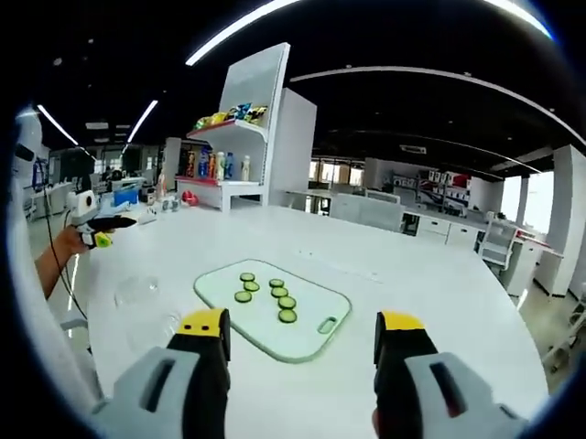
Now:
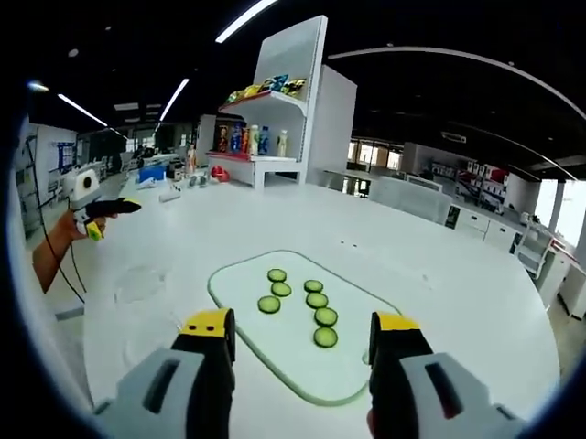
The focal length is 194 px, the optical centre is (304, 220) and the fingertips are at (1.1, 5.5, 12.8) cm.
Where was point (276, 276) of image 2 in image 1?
[247, 277]
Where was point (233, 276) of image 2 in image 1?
[213, 279]
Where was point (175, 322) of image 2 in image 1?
[171, 315]
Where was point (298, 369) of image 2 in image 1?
[268, 337]
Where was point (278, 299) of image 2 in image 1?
[249, 292]
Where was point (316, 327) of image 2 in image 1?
[279, 310]
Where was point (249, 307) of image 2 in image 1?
[228, 299]
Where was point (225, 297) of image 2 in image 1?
[209, 294]
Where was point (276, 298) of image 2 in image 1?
[248, 292]
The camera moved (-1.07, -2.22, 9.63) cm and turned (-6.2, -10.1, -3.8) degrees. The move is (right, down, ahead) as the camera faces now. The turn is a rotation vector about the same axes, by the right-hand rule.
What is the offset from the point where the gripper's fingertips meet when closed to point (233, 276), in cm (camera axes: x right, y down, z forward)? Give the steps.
Same point in image 1: (213, 279)
Lens distortion: too large to triangulate
Estimated depth ≈ 30.4 cm
Right of the camera ≈ -12.3 cm
Down from the camera ≈ 9.7 cm
Offset = (right, down, depth) − fingertips = (-12.3, 9.7, 30.4) − (1.1, 5.5, 12.8) = (-13.4, 4.2, 17.6) cm
Between the fingers? no
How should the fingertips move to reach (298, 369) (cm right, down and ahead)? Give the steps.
Same point in image 1: (268, 337)
Lens distortion: too large to triangulate
Estimated depth ≈ 16.5 cm
Right of the camera ≈ -0.7 cm
Down from the camera ≈ 16.3 cm
Offset = (right, down, depth) − fingertips = (-0.7, 16.3, 16.5) − (1.1, 5.5, 12.8) = (-1.8, 10.8, 3.7) cm
Between the fingers? no
